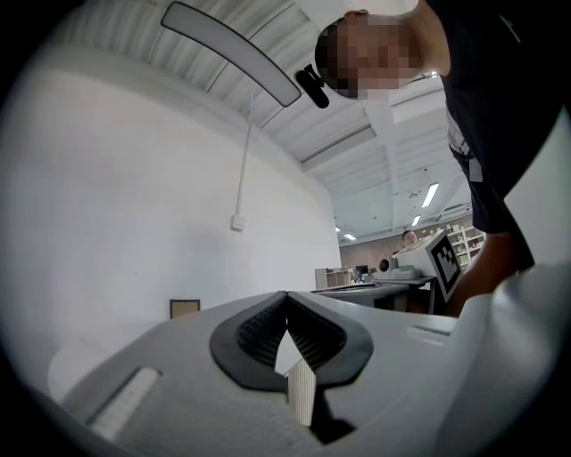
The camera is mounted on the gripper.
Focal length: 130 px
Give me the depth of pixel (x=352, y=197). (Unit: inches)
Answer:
126.1 in
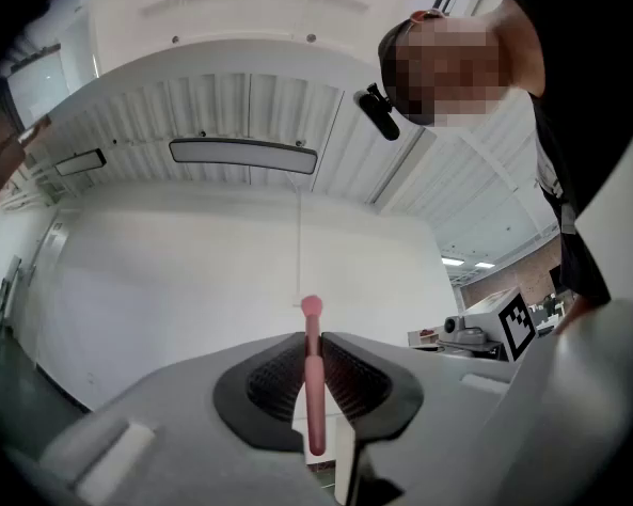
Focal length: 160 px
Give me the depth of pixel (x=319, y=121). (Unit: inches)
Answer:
51.0 in
